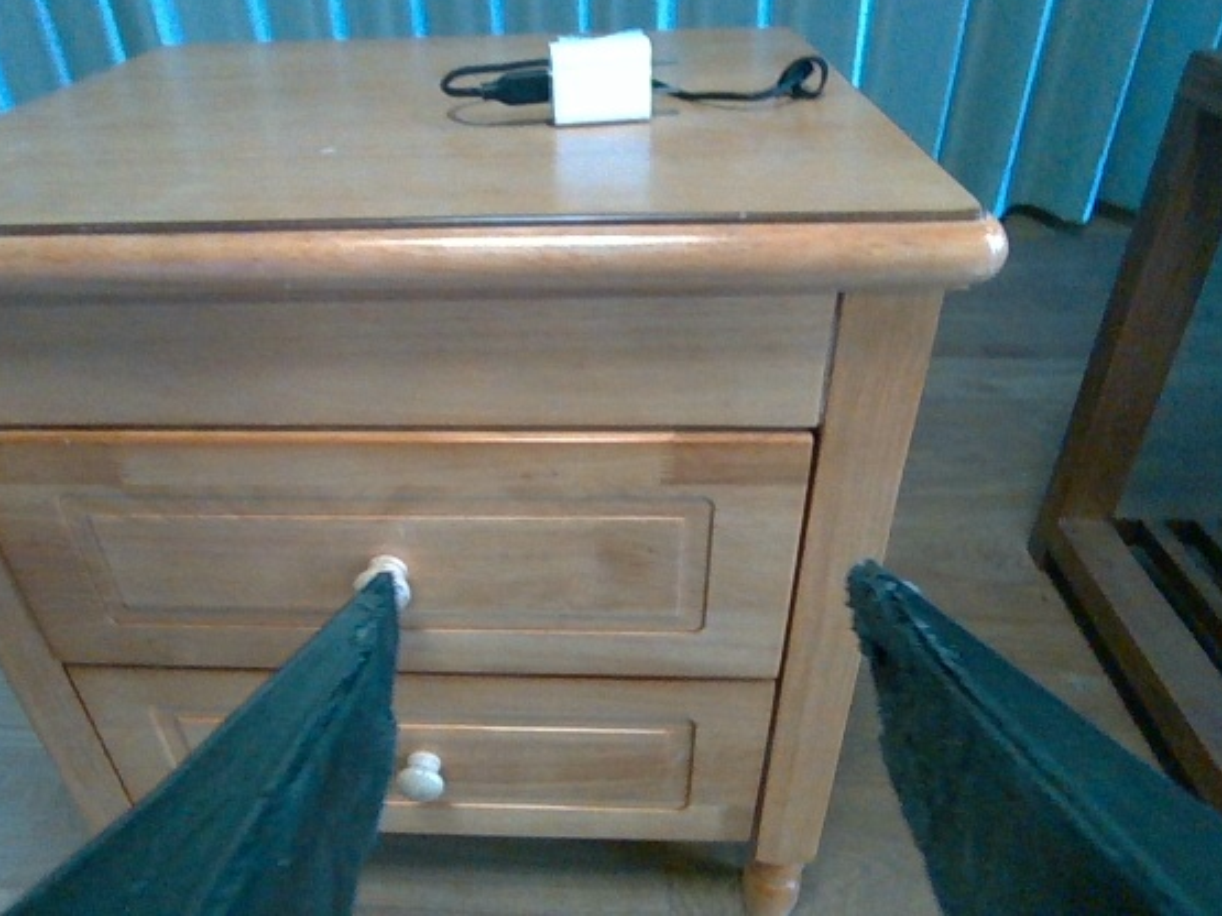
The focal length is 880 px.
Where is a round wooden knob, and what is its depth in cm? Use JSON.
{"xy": [419, 782], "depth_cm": 47.6}
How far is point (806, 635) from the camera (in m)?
0.417
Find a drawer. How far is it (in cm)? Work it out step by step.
Pixel: (571, 551)
Edge pixels: (2, 550), (793, 556)
Size in the image = sqrt((793 - 2)**2 + (556 - 550)**2) = 791 px
True size ~ 37.0 cm
Distance = focal length * true size / size in the image = 880 * 37.0 / 791 = 41.2 cm
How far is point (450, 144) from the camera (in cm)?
40.9
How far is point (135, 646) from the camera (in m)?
0.448
